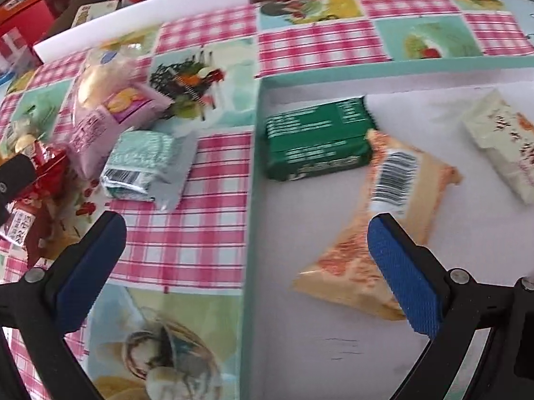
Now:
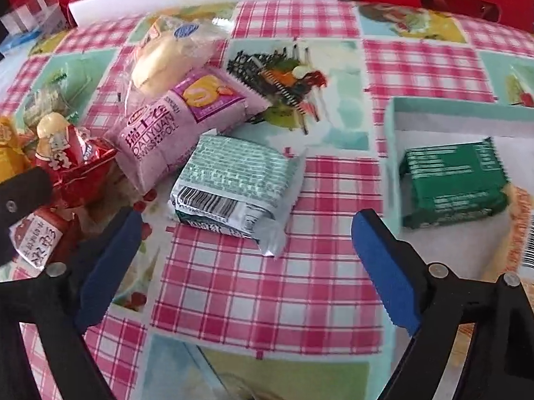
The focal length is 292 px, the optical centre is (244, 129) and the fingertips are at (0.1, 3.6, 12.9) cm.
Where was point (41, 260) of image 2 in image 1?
[22, 239]
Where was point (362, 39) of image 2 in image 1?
[258, 34]
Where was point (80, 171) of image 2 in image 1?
[43, 170]
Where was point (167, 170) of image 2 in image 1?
[102, 161]
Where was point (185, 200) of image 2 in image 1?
[109, 177]
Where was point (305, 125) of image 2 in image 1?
[204, 113]
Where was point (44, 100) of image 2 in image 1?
[20, 128]
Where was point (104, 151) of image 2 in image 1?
[57, 153]
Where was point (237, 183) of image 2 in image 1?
[140, 160]
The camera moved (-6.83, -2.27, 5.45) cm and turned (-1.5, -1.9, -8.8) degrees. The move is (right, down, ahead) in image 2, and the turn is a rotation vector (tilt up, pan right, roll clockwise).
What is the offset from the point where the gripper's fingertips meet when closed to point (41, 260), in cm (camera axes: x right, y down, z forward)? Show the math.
In image 1: (22, 239)
Lens distortion: too large to triangulate
Depth ≈ 13.4 cm
Right of the camera ≈ -12.5 cm
Down from the camera ≈ 8.1 cm
Offset = (right, down, depth) - fingertips = (-12.5, 8.1, 13.4) - (0.1, 3.6, 12.9) = (-12.6, 4.5, 0.5) cm
If I closed now, would that point be between the fingertips? no
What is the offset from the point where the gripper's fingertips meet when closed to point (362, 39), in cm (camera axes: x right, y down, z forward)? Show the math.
In image 1: (258, 34)
Lens distortion: too large to triangulate
Depth ≈ 24.7 cm
Right of the camera ≈ 11.0 cm
Down from the camera ≈ -8.4 cm
Offset = (right, down, depth) - fingertips = (11.0, -8.4, 24.7) - (0.1, 3.6, 12.9) = (10.9, -12.0, 11.8) cm
If I closed now, would that point be between the fingertips? no
